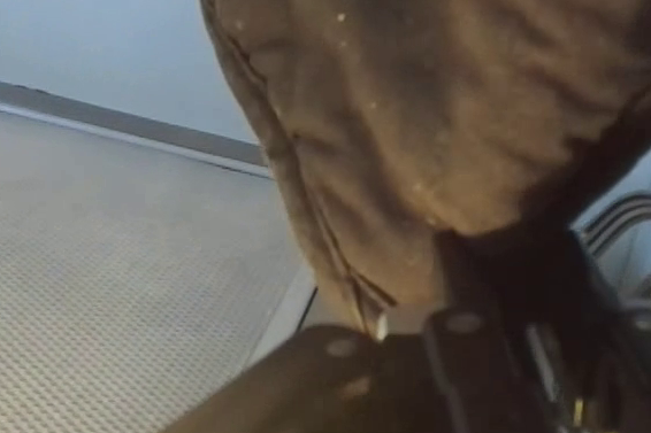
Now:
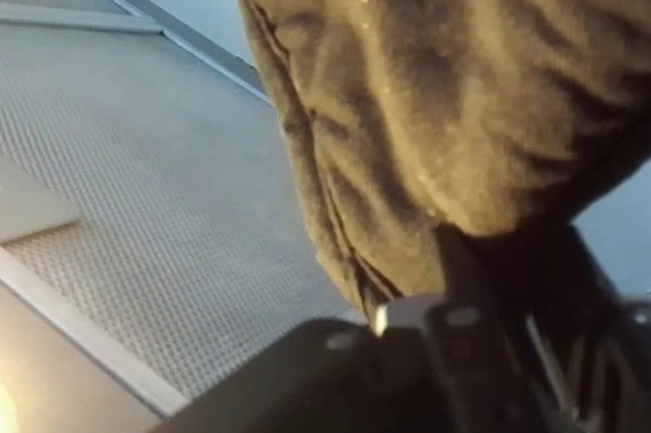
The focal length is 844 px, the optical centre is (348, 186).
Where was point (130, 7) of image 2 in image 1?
out of view
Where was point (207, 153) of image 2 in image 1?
[29, 222]
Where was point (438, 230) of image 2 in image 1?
moved
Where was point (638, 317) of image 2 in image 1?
on the gripper
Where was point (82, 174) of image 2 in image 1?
out of view
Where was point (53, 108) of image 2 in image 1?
out of view
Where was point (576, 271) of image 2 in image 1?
on the gripper
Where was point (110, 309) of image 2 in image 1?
out of view
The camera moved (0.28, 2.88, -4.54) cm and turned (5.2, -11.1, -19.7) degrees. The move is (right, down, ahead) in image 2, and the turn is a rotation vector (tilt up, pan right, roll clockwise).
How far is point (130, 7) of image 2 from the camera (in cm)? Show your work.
Match in image 1: out of view, so can't triangulate
Estimated depth ≈ 57.6 cm
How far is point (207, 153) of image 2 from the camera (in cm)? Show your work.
Match in image 1: (29, 222)
Lens distortion: small
With the camera's turn undone = (29, 222) rotated by (-5.2, 11.1, 19.7) degrees = (195, 216)
Parallax in y = 216 - 153 = 63 px
Pixels from centre = 216 - 186 = 30 px
Depth = (focal length · move down - pixels from centre · move ahead) / parallax = (844 · 2.88 - 30 · (-4.54)) / 63 = (2430.72 - (-136.2)) / 63 = 2566.92 / 63 = 40.7 cm
